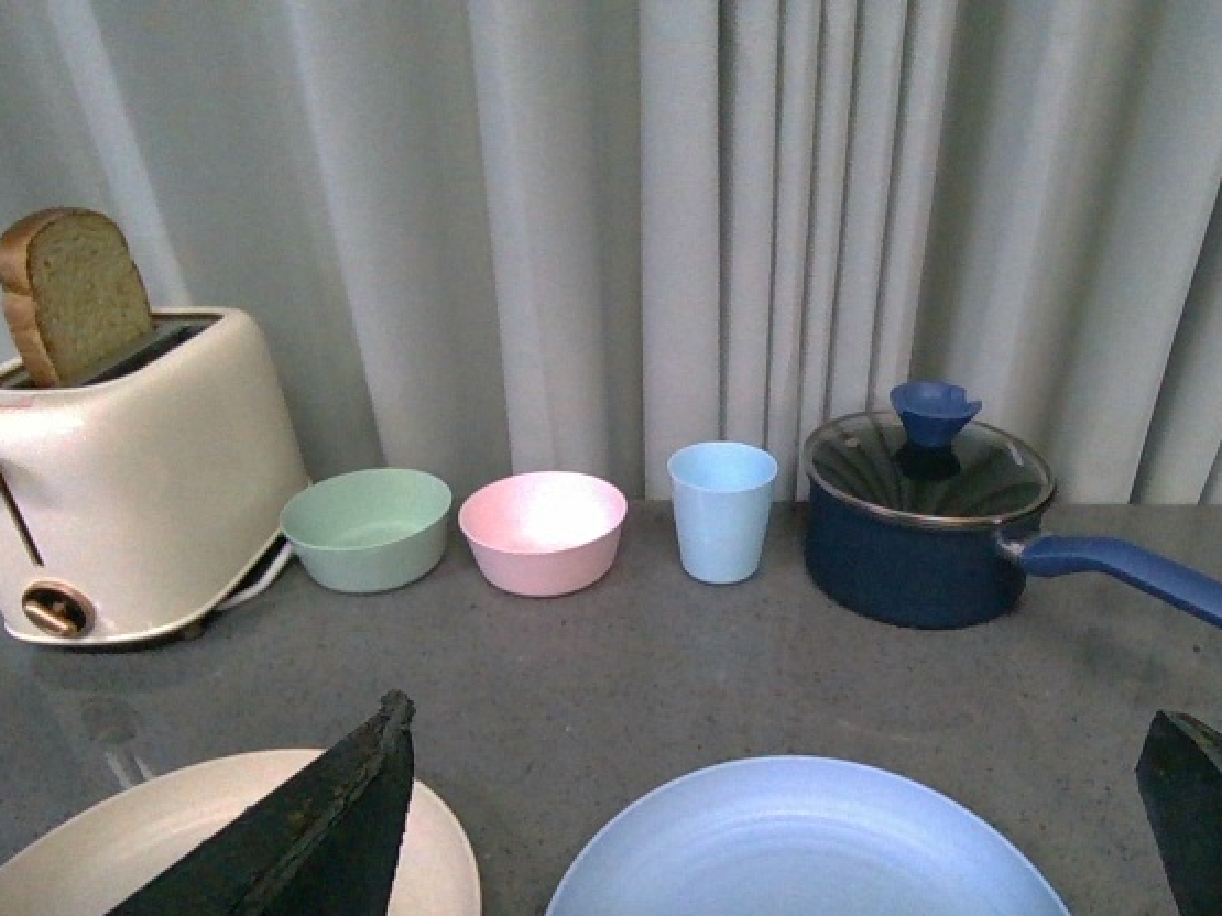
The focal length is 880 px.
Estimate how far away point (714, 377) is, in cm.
67.3
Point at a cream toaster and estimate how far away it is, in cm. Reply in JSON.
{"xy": [148, 474], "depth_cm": 50.1}
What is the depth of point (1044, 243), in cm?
61.3
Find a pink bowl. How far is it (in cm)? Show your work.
Pixel: (544, 529)
Opposite edges: (465, 533), (619, 533)
Apparent span = 619 − 465 = 154 px
Physical span ≈ 11.1 cm
Depth = focal length × physical span ÷ apparent span = 880 × 11.1 ÷ 154 = 63.4 cm
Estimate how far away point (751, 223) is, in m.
0.599
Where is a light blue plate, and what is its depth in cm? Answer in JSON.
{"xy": [778, 903], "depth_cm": 39.0}
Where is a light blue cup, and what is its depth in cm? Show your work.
Pixel: (734, 533)
Opposite edges: (722, 443), (722, 582)
Apparent span = 582 − 443 = 139 px
Physical span ≈ 10.2 cm
Depth = focal length × physical span ÷ apparent span = 880 × 10.2 ÷ 139 = 64.6 cm
